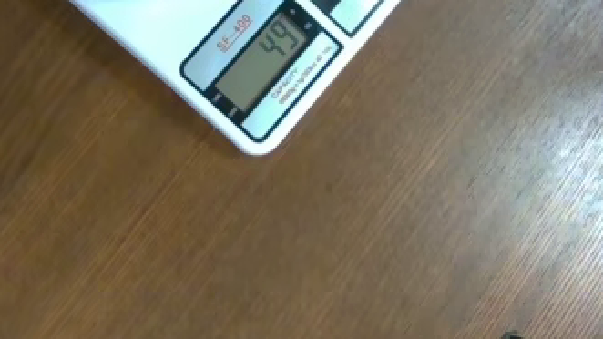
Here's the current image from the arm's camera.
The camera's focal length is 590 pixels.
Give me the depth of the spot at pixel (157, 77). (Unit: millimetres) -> 286 mm, roughly.
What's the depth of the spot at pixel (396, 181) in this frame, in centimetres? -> Around 32.4 cm.
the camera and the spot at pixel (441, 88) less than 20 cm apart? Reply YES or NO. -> NO.
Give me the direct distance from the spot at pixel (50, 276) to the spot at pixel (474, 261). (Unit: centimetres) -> Roughly 22.0 cm.
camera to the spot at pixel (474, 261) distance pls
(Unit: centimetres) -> Looks like 32.8 cm.
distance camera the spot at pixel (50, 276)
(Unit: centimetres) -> Close to 28.3 cm.
